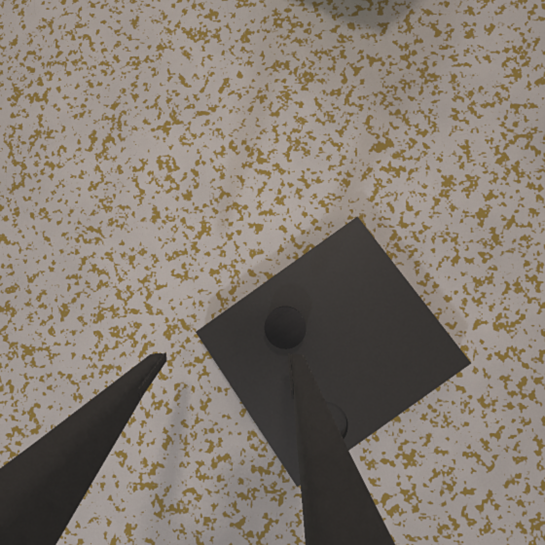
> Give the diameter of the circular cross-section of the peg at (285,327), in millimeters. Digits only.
23
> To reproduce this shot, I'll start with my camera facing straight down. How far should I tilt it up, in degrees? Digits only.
6
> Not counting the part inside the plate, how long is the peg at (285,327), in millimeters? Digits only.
9
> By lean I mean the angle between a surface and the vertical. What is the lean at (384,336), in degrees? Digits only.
90
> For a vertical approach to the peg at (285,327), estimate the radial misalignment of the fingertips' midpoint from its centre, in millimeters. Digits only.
29
